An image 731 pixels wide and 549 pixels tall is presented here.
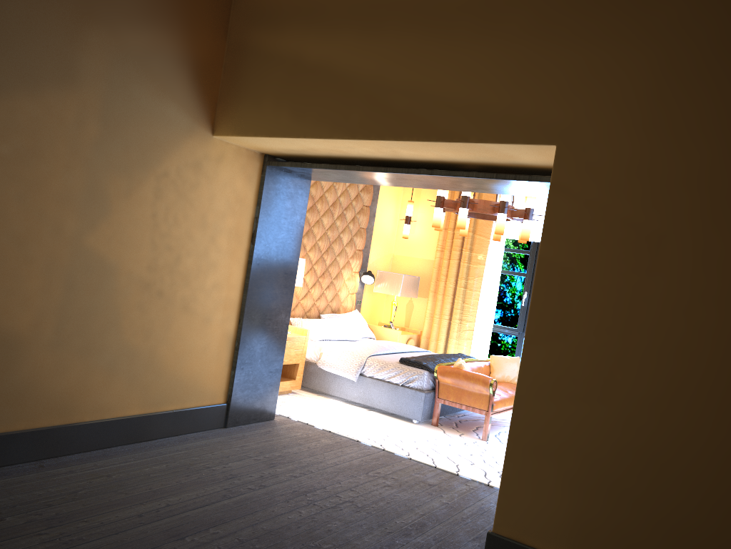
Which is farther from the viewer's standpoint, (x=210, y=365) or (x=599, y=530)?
(x=210, y=365)

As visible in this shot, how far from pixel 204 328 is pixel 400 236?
16.0ft

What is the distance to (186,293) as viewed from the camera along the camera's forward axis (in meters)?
4.56

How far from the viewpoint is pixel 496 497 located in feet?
14.5

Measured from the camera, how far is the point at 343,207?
7.92 meters

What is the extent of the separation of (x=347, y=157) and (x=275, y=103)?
2.10 feet

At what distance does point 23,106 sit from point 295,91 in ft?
5.25

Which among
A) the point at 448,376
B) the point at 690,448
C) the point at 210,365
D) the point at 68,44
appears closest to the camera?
the point at 690,448

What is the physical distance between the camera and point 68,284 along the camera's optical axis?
3.79 meters

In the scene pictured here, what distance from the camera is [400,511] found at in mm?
3877

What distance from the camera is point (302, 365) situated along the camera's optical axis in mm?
6679

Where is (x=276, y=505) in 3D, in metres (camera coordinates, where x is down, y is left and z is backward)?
(1.26, 0.52, -3.68)

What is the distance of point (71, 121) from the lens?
3649mm

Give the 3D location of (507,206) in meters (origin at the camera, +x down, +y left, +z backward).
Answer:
(-0.77, -1.34, -6.01)

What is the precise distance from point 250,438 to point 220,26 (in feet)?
9.96

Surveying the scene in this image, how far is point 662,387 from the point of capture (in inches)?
113

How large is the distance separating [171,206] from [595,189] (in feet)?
9.00

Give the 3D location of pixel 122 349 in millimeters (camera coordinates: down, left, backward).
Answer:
(404, 1601, -4169)

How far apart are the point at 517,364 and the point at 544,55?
447 cm

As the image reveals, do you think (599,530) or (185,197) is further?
(185,197)

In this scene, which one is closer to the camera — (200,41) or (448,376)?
(200,41)

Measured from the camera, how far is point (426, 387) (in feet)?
20.3

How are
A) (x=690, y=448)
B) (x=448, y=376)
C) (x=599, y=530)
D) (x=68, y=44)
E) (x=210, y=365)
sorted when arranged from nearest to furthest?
(x=690, y=448), (x=599, y=530), (x=68, y=44), (x=210, y=365), (x=448, y=376)
